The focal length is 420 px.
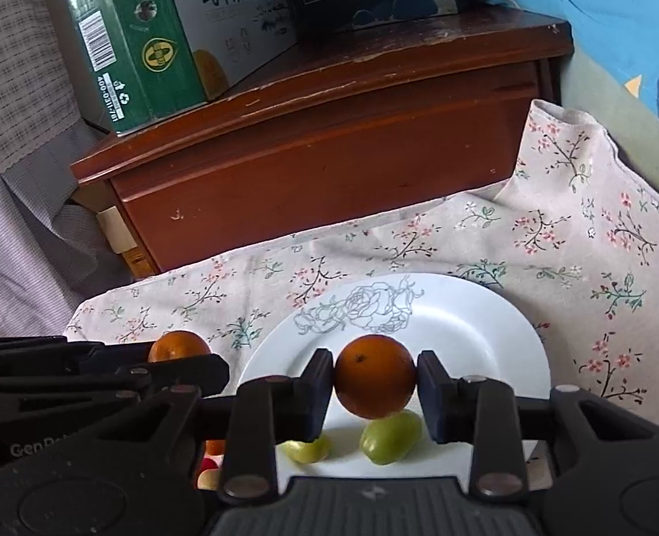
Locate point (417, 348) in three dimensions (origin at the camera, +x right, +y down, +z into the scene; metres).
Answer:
(0.060, 0.056, 0.289)

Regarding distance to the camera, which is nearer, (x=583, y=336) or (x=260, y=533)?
(x=260, y=533)

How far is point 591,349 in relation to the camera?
0.787ft

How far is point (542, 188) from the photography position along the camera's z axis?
34.9cm

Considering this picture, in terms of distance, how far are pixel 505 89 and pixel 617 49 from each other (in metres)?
0.128

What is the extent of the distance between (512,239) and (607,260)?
0.292 feet

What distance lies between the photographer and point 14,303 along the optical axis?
1.836 feet

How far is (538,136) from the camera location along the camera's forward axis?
310mm

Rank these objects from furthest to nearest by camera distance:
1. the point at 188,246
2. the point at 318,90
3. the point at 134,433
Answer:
the point at 188,246 → the point at 318,90 → the point at 134,433

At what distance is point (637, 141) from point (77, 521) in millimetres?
320

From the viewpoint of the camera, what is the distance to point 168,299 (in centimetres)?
44.1

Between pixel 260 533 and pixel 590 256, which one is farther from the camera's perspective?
pixel 590 256

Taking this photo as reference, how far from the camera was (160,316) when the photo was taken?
1.396ft

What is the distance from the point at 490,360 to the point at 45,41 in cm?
81.7

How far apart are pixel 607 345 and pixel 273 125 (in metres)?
0.321

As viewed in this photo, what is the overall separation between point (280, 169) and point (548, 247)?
25.1cm

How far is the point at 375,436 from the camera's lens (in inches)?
8.62

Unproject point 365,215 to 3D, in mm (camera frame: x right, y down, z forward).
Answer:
(35, -52, 425)

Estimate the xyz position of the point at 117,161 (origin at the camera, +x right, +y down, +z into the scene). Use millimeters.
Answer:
(-211, -103, 378)

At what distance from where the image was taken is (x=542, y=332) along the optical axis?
0.266 m

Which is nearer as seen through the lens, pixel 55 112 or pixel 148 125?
pixel 148 125

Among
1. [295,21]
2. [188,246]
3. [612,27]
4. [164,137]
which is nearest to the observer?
[612,27]

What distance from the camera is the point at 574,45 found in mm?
285
